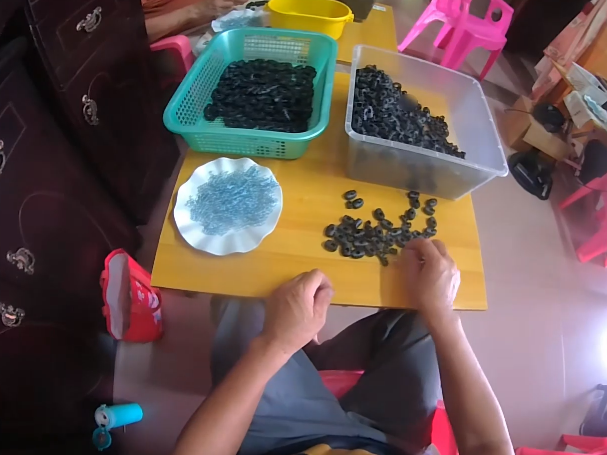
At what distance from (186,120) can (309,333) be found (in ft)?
1.514

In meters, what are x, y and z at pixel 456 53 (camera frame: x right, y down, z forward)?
(0.751, -0.931, 1.273)

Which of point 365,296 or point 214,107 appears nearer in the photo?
point 365,296

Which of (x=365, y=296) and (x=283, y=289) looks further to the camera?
(x=365, y=296)

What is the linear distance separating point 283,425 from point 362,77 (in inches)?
25.67

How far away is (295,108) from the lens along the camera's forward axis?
63.1 cm

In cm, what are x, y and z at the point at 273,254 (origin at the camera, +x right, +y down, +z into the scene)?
(-4.7, 4.1, 47.7)

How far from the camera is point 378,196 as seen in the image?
1.850ft

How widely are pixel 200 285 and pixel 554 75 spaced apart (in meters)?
2.212

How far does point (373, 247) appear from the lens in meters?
0.513

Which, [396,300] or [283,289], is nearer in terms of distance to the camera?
[283,289]

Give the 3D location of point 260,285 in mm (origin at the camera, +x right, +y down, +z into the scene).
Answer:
(-68, 89, 472)

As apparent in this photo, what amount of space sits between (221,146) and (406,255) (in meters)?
0.381

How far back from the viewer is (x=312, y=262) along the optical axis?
483 mm

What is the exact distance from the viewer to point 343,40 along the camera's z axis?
795 mm

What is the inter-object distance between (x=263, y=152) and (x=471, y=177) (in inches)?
15.75

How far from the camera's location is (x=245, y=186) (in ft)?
1.723

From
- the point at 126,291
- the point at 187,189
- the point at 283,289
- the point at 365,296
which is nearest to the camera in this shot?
the point at 283,289

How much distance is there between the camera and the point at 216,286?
47.0 centimetres

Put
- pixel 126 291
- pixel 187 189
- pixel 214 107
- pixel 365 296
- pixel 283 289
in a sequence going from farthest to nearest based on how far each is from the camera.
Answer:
pixel 126 291, pixel 214 107, pixel 187 189, pixel 365 296, pixel 283 289

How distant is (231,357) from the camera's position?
0.466 meters

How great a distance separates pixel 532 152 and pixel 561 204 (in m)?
0.331

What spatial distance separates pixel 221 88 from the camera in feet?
2.120
